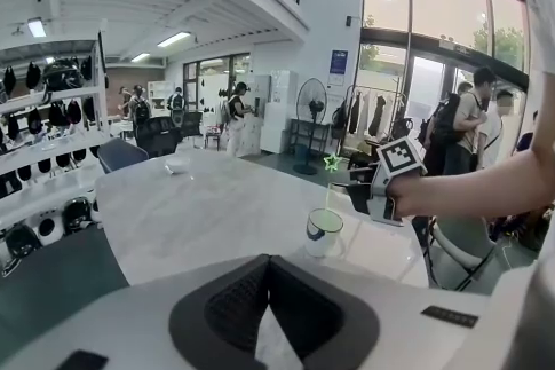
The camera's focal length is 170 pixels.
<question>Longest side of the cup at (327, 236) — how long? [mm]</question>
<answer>112</answer>
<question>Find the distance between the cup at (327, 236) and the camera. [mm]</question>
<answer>335</answer>
